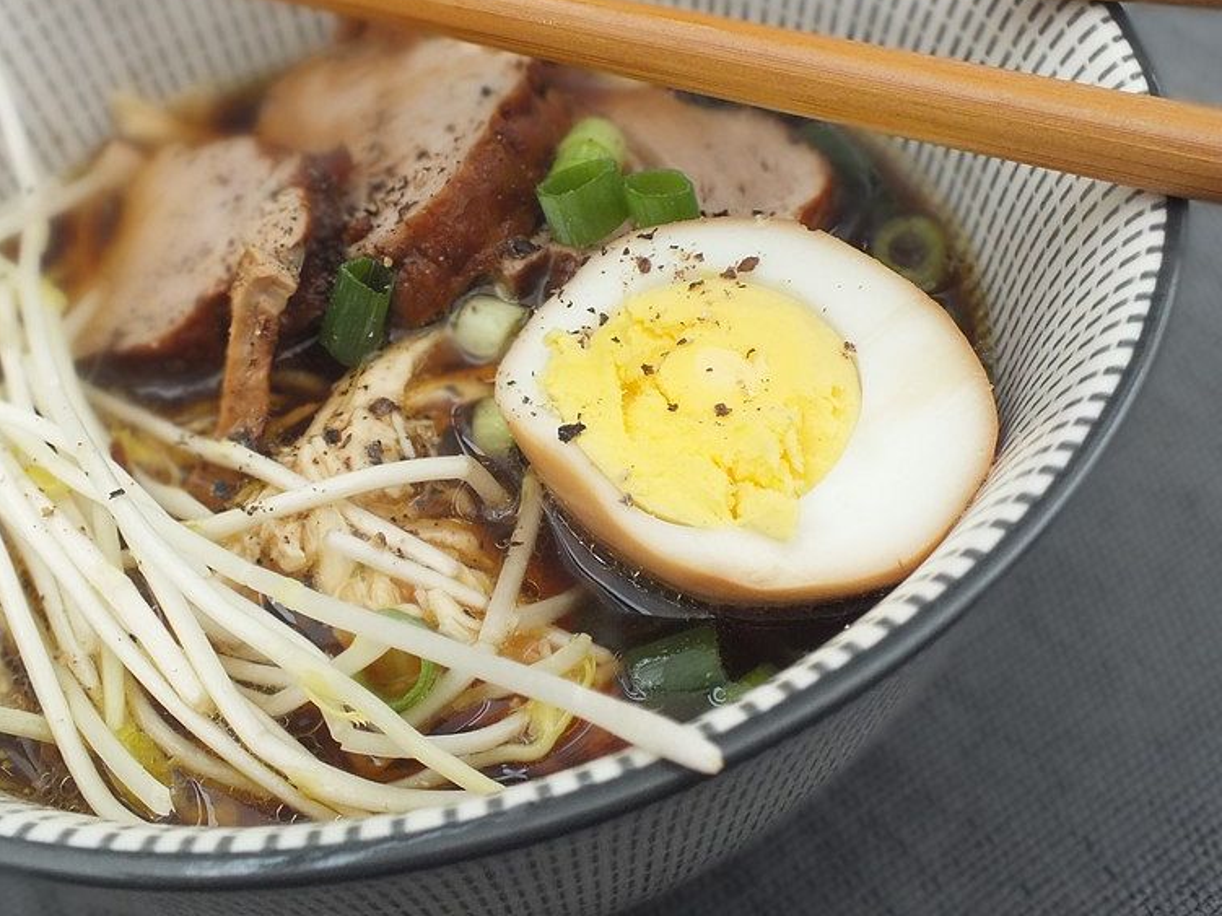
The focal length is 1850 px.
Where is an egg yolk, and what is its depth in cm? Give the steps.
Location: (710, 401)
Edge pixels: (544, 378), (853, 423)
Size in the image = sqrt((853 - 544)**2 + (423 - 378)**2) = 312 px
True size ~ 3.3 cm
Distance = focal length * true size / size in the image = 1850 * 3.3 / 312 = 19.6 cm
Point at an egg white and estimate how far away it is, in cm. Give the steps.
Location: (882, 448)
Edge pixels: (501, 360), (990, 462)
Size in the image = sqrt((990 - 501)**2 + (462 - 360)**2) = 500 px
True size ~ 5.1 cm
Distance = focal length * true size / size in the image = 1850 * 5.1 / 500 = 18.9 cm
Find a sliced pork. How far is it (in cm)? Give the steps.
Location: (425, 152)
Edge pixels: (331, 51), (506, 239)
Size in the image = sqrt((506 - 331)**2 + (239 - 51)**2) = 257 px
True size ~ 3.2 cm
Distance = focal length * true size / size in the image = 1850 * 3.2 / 257 = 23.0 cm
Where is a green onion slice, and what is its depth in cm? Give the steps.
Location: (358, 311)
Edge pixels: (344, 365), (371, 259)
Size in the image = sqrt((371 - 344)**2 + (365 - 259)**2) = 109 px
True size ~ 1.3 cm
Distance = focal length * true size / size in the image = 1850 * 1.3 / 109 = 22.1 cm
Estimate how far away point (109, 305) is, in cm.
24.8
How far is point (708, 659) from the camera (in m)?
0.195
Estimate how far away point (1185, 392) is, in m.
0.240
